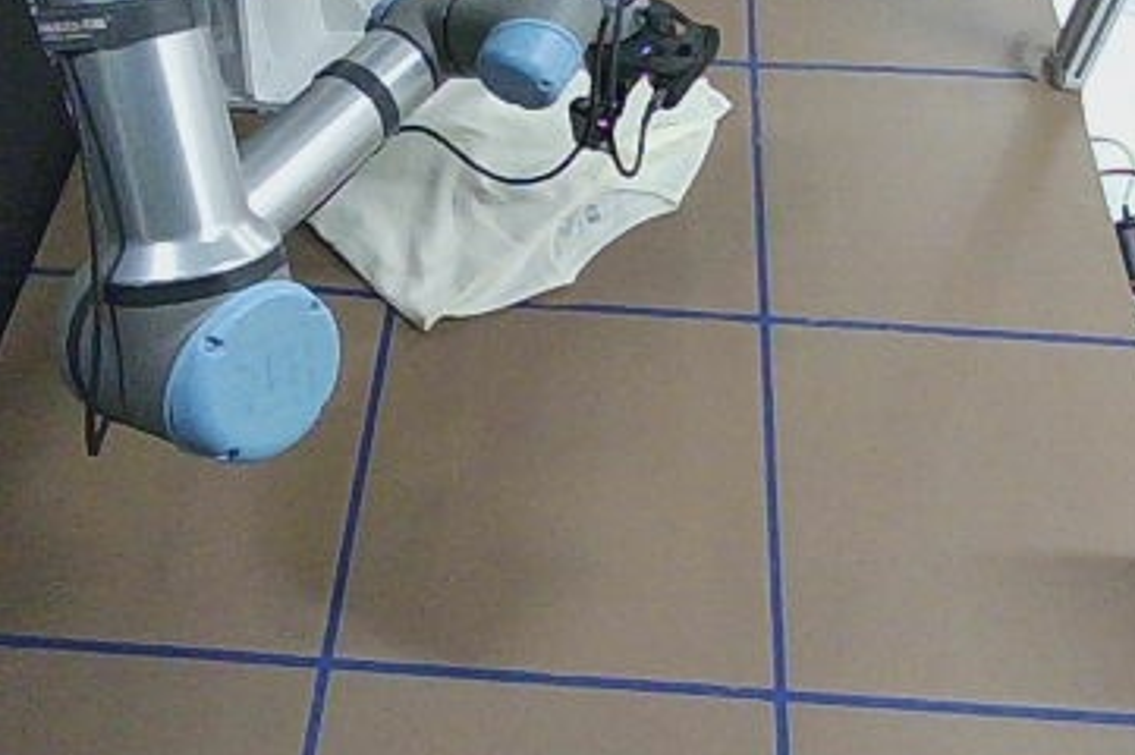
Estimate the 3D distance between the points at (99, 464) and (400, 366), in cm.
30.7
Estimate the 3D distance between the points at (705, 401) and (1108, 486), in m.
0.393
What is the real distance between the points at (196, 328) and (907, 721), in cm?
68.5
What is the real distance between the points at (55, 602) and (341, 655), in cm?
26.8
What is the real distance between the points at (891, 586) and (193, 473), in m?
0.667
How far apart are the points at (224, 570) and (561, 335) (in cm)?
41.1
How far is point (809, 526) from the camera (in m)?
1.096
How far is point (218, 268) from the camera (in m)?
0.679
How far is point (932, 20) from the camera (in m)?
1.510
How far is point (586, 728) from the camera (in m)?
0.987
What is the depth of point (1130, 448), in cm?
114.5
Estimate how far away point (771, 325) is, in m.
1.232
